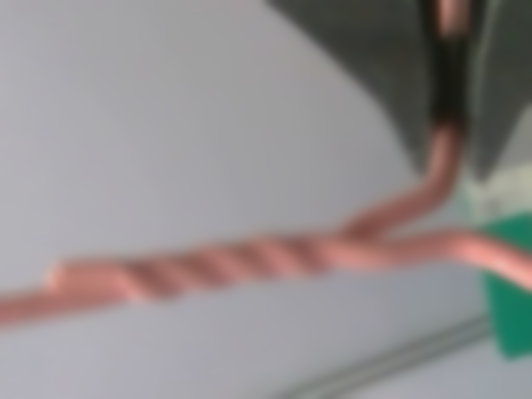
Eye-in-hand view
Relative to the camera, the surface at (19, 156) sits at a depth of 1005 millimeters.
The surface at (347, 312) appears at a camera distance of 1120 millimeters.
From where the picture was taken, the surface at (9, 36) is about 956 millimeters away.
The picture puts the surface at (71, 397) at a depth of 1127 millimeters.
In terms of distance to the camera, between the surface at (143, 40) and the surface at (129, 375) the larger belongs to the surface at (129, 375).
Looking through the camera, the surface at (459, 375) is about 1077 millimeters away.
